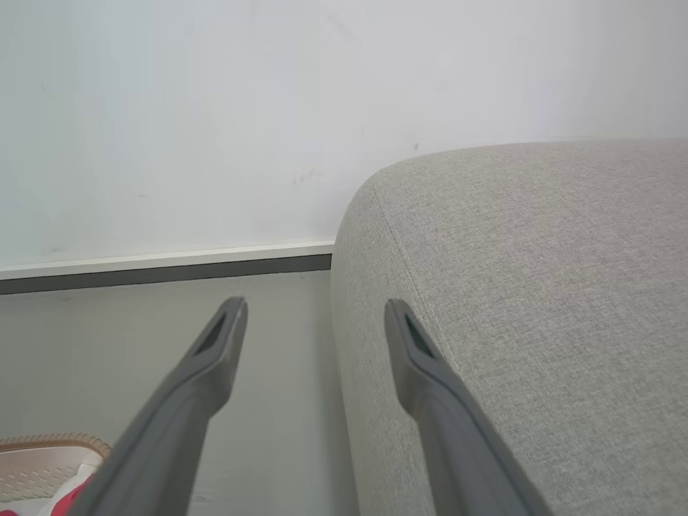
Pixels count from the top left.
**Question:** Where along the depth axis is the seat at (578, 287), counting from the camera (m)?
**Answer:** 0.196 metres

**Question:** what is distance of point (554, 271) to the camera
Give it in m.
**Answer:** 0.208 metres

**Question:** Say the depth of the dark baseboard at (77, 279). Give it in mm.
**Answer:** 661 millimetres

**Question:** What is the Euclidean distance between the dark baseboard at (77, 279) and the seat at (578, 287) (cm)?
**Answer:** 81.3 centimetres

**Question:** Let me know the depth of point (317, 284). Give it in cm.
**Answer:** 70.9 centimetres

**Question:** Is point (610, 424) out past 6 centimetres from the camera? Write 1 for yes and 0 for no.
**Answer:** 1

